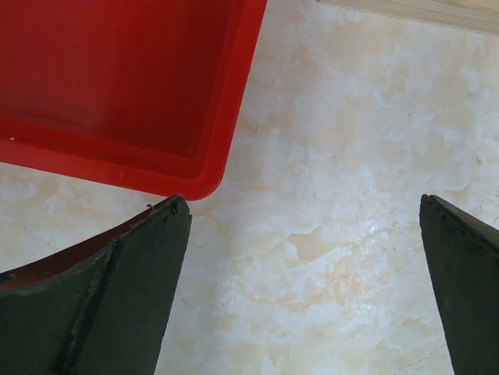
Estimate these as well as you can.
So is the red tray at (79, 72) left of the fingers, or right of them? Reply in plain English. In this image, the red tray at (79, 72) sits on the gripper's left.
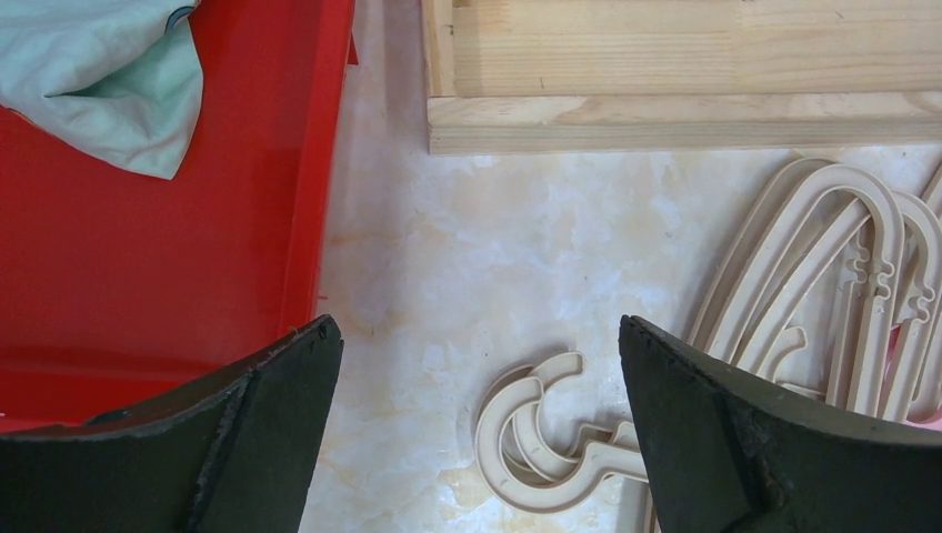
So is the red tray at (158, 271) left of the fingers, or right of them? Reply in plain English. In this image, the red tray at (158, 271) sits on the gripper's left.
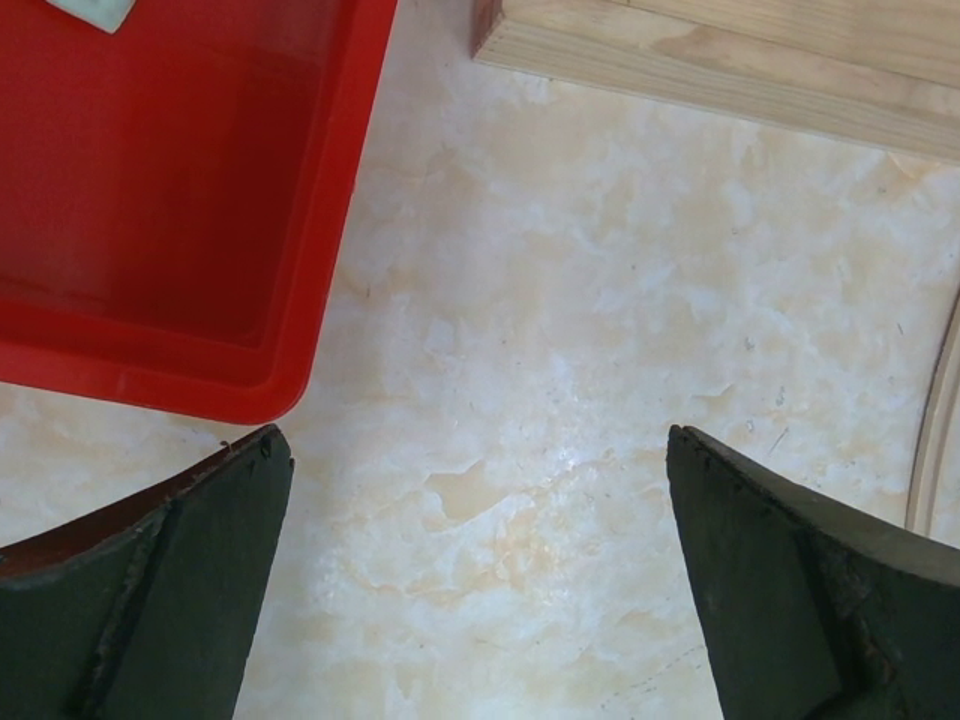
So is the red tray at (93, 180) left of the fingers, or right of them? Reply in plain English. In this image, the red tray at (93, 180) sits on the gripper's left.
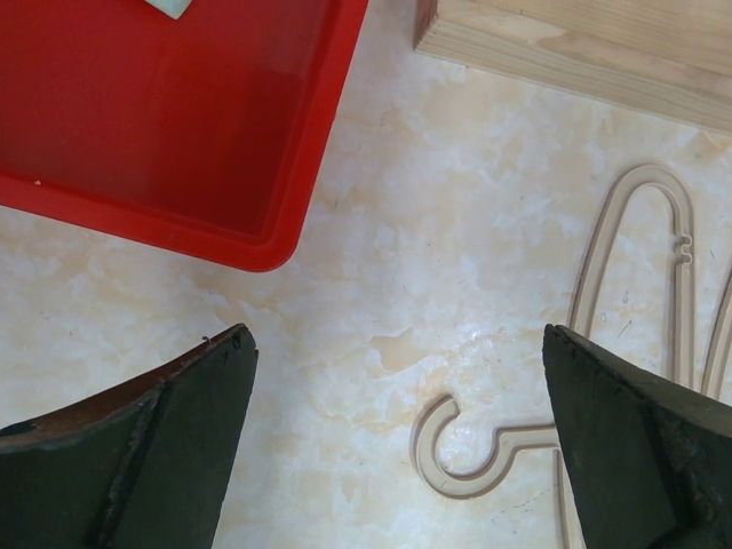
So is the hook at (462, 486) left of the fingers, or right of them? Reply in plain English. In this image, the hook at (462, 486) sits on the gripper's right.
